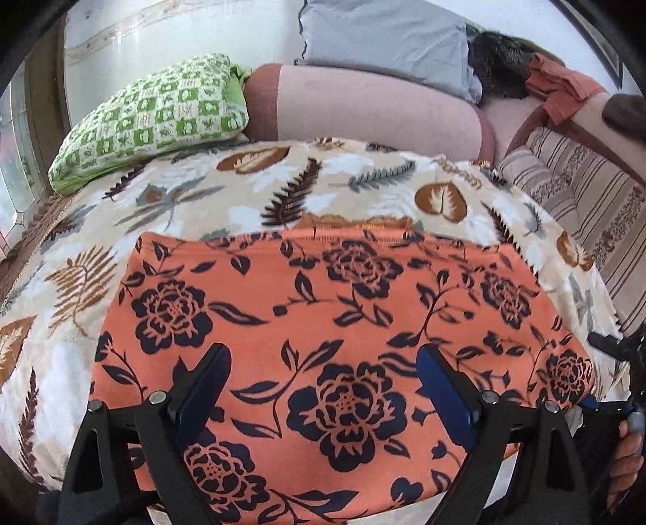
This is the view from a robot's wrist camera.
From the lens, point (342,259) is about 23.5 cm away.
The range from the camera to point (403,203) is 37.5 cm.
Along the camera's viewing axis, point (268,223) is 30.1 cm out.
